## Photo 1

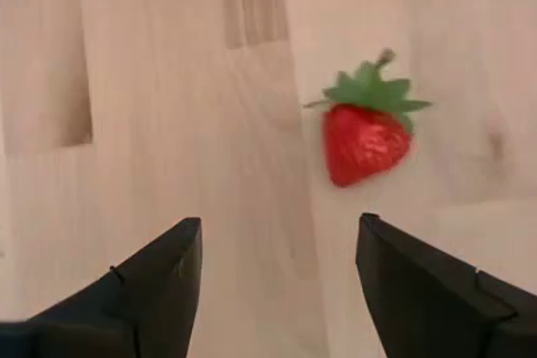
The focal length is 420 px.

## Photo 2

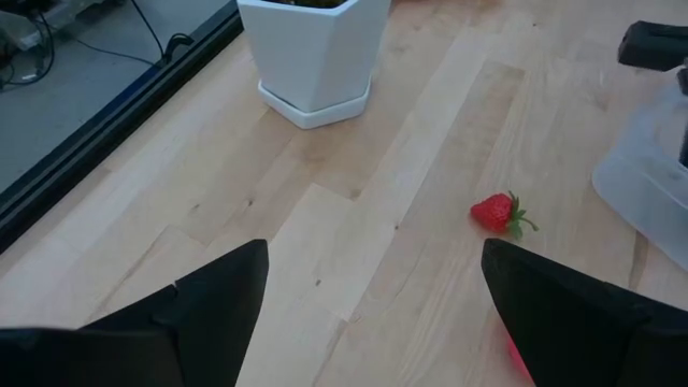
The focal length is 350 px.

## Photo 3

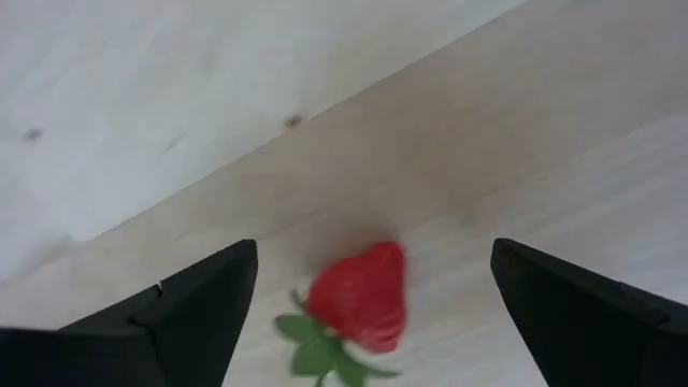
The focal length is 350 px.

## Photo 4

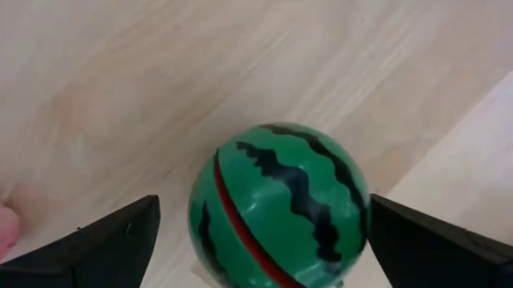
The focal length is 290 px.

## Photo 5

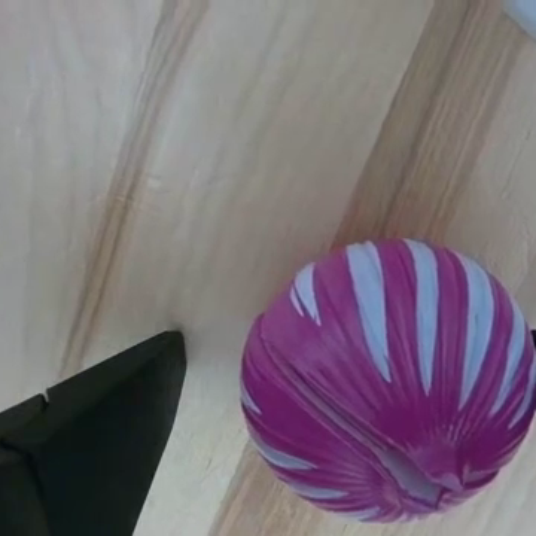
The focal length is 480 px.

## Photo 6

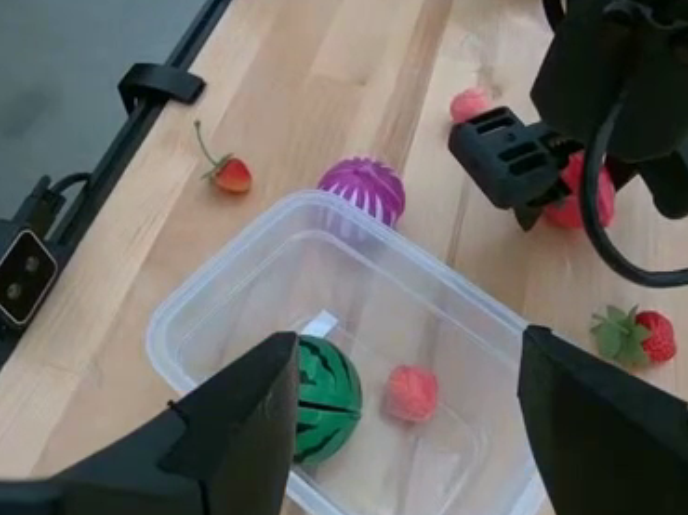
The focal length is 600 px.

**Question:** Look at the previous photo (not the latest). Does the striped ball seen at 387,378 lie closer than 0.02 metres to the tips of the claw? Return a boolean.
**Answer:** False

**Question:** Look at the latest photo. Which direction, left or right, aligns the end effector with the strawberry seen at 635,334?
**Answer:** right

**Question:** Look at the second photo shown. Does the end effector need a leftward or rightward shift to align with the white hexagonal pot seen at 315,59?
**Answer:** left

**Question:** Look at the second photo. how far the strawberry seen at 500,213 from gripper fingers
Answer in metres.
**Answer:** 0.222

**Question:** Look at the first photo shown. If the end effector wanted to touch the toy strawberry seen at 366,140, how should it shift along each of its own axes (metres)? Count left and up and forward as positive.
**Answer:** [-0.034, 0.012, 0.042]

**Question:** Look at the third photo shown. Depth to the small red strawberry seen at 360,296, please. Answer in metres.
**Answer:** 0.116

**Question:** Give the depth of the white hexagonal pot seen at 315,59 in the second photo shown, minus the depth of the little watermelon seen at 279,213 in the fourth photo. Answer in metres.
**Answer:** 0.214

